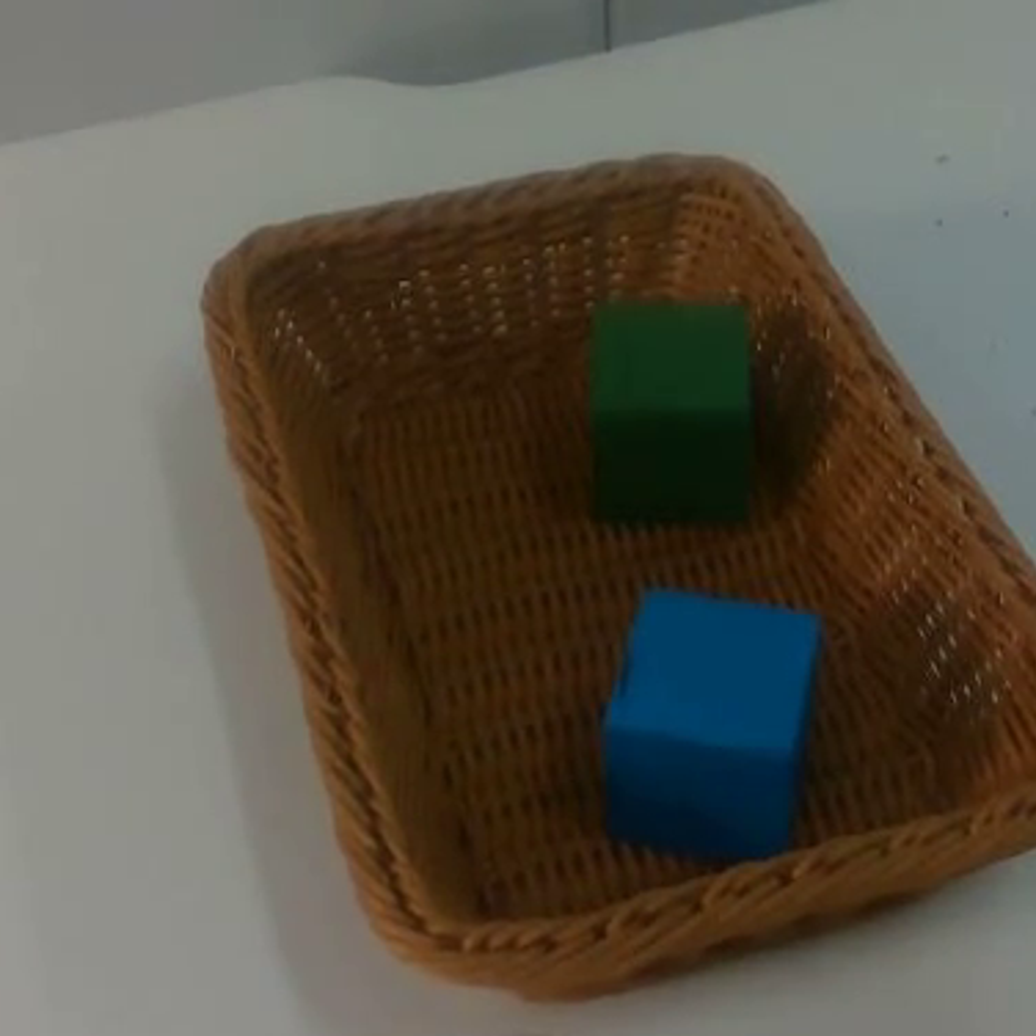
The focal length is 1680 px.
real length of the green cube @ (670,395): 2.6 inches
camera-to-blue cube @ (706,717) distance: 16.8 inches
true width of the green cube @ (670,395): 1.9 inches
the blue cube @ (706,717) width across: 2.0 inches
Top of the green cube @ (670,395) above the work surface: 2.4 inches
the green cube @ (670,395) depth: 19.9 inches
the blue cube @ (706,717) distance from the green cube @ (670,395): 4.9 inches
